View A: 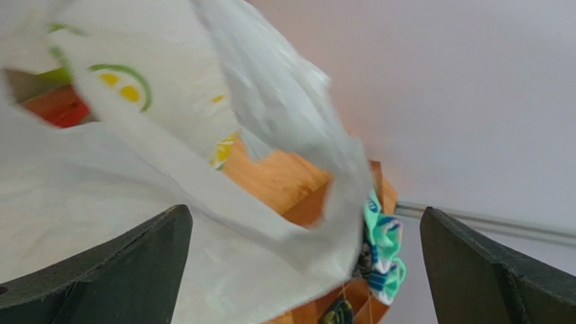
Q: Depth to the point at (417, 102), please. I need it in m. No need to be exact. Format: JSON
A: {"estimate_m": 0.60}
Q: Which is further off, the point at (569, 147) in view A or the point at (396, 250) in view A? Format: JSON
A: {"estimate": "point at (396, 250) in view A"}
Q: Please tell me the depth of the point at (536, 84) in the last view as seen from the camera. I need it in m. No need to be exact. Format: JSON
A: {"estimate_m": 0.48}
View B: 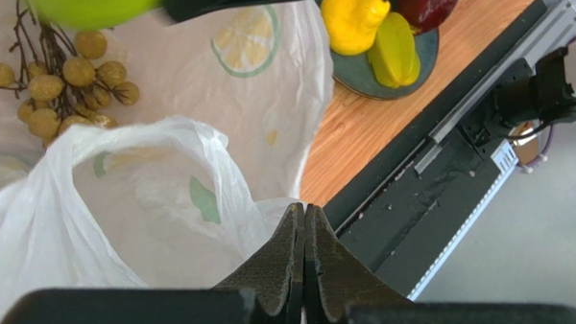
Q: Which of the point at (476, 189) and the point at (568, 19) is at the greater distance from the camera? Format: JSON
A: {"estimate": "point at (568, 19)"}
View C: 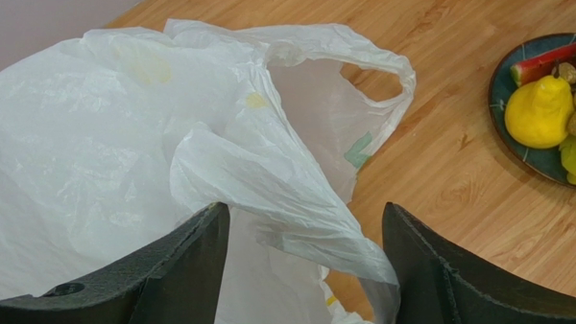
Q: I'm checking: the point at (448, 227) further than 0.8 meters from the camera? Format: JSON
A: {"estimate": false}
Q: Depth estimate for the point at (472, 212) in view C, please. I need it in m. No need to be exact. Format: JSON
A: {"estimate_m": 0.45}
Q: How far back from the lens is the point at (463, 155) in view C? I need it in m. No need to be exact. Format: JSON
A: {"estimate_m": 0.48}
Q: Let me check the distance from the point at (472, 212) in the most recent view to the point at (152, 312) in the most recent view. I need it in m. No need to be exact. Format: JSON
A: {"estimate_m": 0.44}
